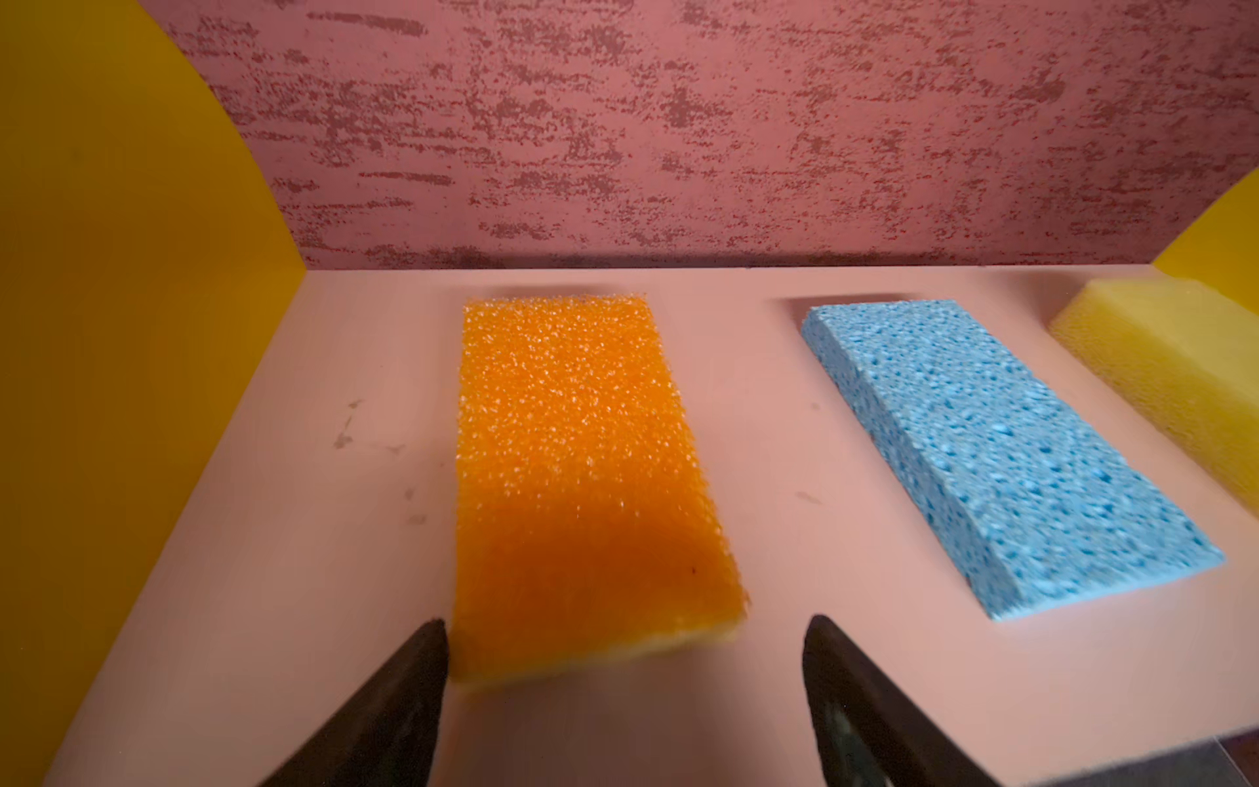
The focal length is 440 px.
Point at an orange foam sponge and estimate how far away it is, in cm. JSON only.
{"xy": [597, 569], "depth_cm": 10.5}
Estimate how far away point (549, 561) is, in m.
0.106
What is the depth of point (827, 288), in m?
0.231
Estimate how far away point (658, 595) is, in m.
0.103
